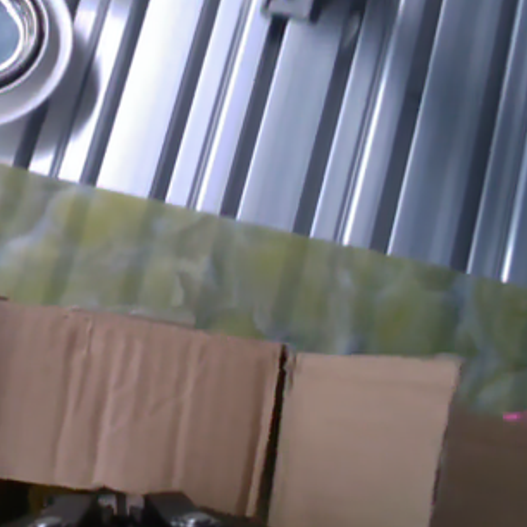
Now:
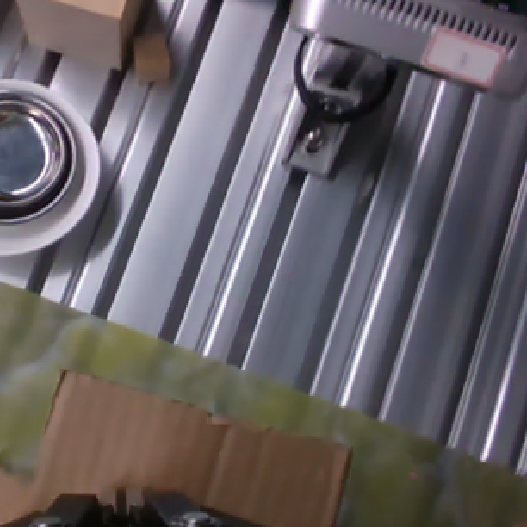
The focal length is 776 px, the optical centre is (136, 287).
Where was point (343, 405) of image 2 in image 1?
[346, 241]
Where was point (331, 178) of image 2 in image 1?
[313, 20]
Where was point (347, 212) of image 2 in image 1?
[333, 52]
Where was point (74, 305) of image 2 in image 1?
[62, 175]
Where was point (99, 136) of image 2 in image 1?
[72, 5]
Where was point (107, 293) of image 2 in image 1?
[95, 160]
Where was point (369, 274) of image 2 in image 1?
[362, 109]
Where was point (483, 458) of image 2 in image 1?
[503, 280]
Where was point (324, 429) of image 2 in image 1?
[327, 268]
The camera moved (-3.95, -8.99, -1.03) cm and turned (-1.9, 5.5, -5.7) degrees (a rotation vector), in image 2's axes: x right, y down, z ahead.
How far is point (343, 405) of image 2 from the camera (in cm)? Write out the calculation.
Match in image 1: (346, 241)
Lens distortion: small
Without the rotation = (346, 241) rotated by (1.9, -5.5, 5.7) degrees = (273, 233)
Shift in y = 233 - 405 = -172 px
Pixels from centre = 233 - 287 = -54 px
Depth = (focal length · move down - pixels from centre · move ahead) / shift = (776 · (-8.99) - (-54) · (-1.03)) / (-172) = (-6976.24 - 55.62) / (-172) = -7031.86 / (-172) = 40.9 cm
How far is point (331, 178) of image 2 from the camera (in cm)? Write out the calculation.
Match in image 1: (313, 20)
Lens distortion: small
Without the rotation = (313, 20) rotated by (1.9, -5.5, 5.7) degrees = (264, 11)
Shift in y = 11 - 178 = -167 px
Pixels from centre = 11 - 287 = -276 px
Depth = (focal length · move down - pixels from centre · move ahead) / shift = (776 · (-8.99) - (-276) · (-1.03)) / (-167) = (-6976.24 - 284.28) / (-167) = -7260.52 / (-167) = 43.5 cm
